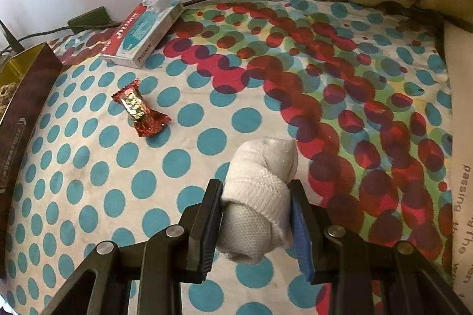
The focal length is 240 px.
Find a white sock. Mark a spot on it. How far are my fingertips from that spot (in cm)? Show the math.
Where the fingertips would meet: at (255, 191), depth ~ 12.9 cm
White sock: at (255, 224), depth ~ 9.5 cm
Ahead = object depth - fingertip depth = 9.5 - 12.9 = -3.4 cm
Right of the fingertips ~ 0.0 cm
Down from the fingertips ~ 0.5 cm
Total distance = sqrt(ahead**2 + right**2 + down**2) = sqrt((-3.4)**2 + 0.0**2 + 0.5**2) = 3.4 cm
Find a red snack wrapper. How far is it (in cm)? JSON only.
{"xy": [148, 120], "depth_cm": 18.4}
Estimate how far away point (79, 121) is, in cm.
20.9
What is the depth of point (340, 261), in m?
0.06
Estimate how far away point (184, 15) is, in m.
0.28
